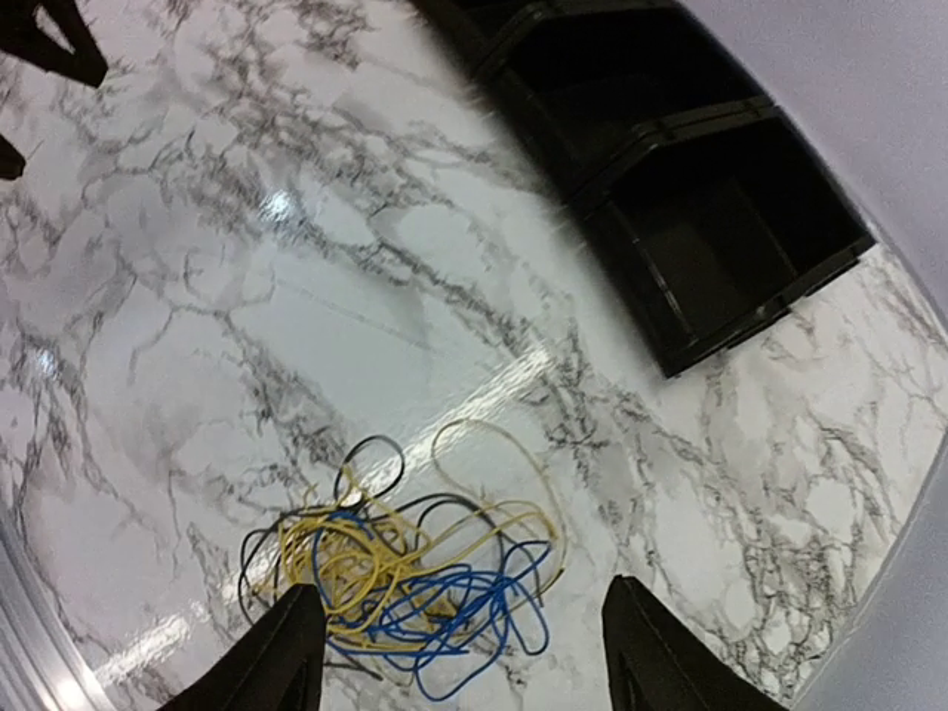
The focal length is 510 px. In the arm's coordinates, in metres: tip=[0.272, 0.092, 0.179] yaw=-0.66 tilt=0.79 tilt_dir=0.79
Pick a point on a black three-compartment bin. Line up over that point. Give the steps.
Black three-compartment bin: pixel (716, 221)
Where the gripper would land: (425, 554)
Offset right in the picture ≈ 0.210 m
Offset up in the picture ≈ 0.217 m
Picture right, in the arm's axes = (cos(yaw), sin(yaw)) = (cos(-0.66), sin(-0.66)) = (0.790, -0.613)
Picture up, in the arm's axes = (-sin(yaw), cos(yaw)) = (0.613, 0.790)
Move = offset right · picture right + offset up · picture up = 0.210 · (0.790, -0.613) + 0.217 · (0.613, 0.790) = (0.299, 0.043) m
New position = tip + move = (0.272, 0.092) + (0.299, 0.043) = (0.571, 0.135) m
Distance to move = √(0.299² + 0.043²) = 0.302 m
Already lined up (within 0.02 m)? 0.302 ≥ 0.02, so no
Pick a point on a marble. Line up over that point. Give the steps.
Marble: pixel (285, 245)
Where the gripper would land: (425, 554)
Offset right in the picture ≈ -0.089 m
Offset up in the picture ≈ 0.179 m
Picture right, in the arm's axes = (cos(yaw), sin(yaw)) = (cos(-0.66), sin(-0.66)) = (0.790, -0.613)
Picture up, in the arm's axes = (-sin(yaw), cos(yaw)) = (0.613, 0.790)
Move = offset right · picture right + offset up · picture up = -0.089 · (0.790, -0.613) + 0.179 · (0.613, 0.790) = (0.039, 0.196) m
New position = tip + move = (0.272, 0.092) + (0.039, 0.196) = (0.311, 0.288) m
Distance to move = √(0.039² + 0.196²) = 0.200 m
Already lined up (within 0.02 m)? 0.200 ≥ 0.02, so no
